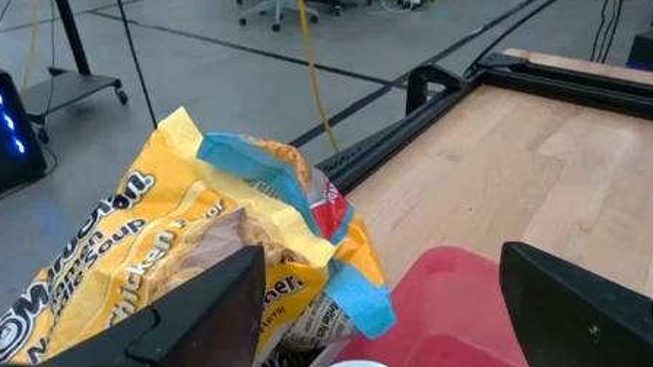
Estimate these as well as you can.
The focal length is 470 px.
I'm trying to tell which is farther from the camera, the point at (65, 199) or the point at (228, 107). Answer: the point at (228, 107)
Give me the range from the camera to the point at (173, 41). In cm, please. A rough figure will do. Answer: 380 centimetres
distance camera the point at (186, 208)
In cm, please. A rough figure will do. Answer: 20 centimetres
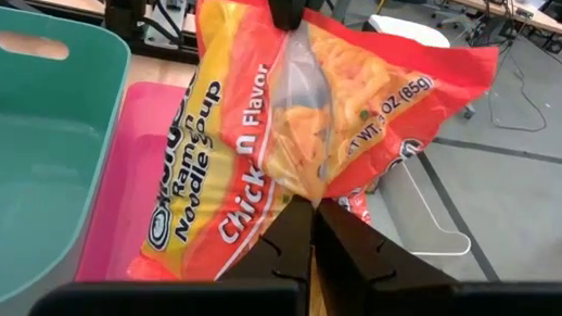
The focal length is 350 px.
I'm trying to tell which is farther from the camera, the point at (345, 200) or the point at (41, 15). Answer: the point at (41, 15)
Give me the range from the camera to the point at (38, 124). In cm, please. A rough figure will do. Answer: 37 centimetres
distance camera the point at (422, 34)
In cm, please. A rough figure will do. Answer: 180 centimetres
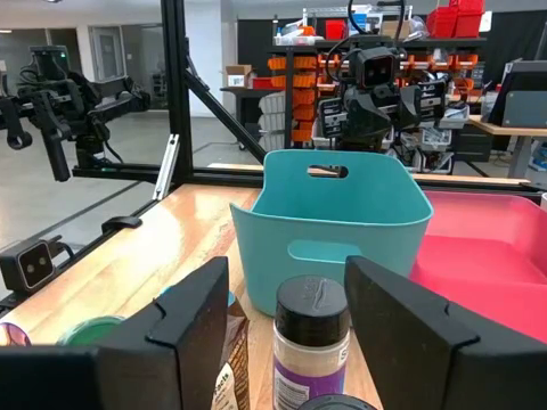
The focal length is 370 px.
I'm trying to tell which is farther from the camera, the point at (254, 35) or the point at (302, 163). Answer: the point at (254, 35)
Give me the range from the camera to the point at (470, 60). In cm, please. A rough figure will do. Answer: 225 centimetres
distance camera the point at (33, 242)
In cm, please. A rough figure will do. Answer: 41 centimetres
